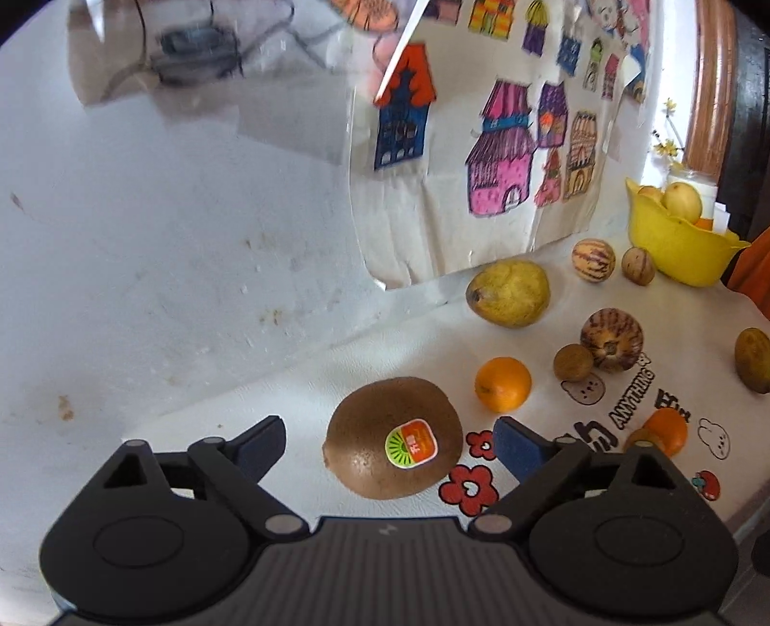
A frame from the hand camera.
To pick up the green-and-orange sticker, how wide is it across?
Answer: Somewhere near 2.1 centimetres.
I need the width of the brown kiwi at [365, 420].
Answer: The brown kiwi at [365, 420]: about 6.3 centimetres.
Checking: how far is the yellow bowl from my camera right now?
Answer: The yellow bowl sits about 33.1 centimetres away.
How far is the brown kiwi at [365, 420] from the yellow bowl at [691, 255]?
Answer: roughly 46.5 centimetres
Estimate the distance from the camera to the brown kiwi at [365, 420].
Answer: Around 14.5 centimetres.
